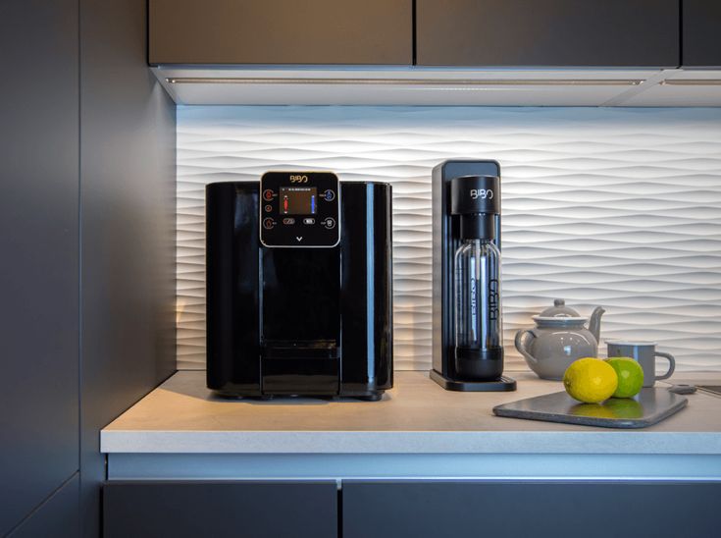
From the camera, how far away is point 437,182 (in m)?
1.45

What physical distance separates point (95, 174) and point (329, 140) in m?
0.72

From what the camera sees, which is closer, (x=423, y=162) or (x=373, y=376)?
(x=373, y=376)

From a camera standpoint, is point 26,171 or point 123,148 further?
point 123,148

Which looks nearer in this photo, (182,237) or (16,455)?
(16,455)

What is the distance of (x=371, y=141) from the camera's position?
1592 mm

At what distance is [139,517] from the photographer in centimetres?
99

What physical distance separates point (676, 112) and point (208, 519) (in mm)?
1326

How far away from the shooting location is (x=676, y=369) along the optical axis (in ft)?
5.24

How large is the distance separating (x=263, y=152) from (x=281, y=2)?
0.40 meters

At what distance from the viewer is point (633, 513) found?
987 mm

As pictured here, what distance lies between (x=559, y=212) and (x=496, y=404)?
0.60 metres

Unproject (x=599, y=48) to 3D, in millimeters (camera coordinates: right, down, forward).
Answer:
(433, -399, 1283)

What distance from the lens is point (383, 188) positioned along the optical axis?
121 centimetres

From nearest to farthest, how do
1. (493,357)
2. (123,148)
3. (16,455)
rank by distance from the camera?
1. (16,455)
2. (123,148)
3. (493,357)

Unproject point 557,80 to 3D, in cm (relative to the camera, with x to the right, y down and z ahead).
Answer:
(38, -37, 138)

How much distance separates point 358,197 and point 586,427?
0.51 metres

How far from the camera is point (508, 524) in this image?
38.7 inches

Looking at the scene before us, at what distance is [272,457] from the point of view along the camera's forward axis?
1.01m

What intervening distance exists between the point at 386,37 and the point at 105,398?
77cm

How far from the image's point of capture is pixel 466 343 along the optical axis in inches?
53.1

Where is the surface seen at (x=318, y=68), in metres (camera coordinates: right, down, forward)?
(-0.08, -0.36, 1.28)

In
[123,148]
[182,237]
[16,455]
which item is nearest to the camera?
[16,455]
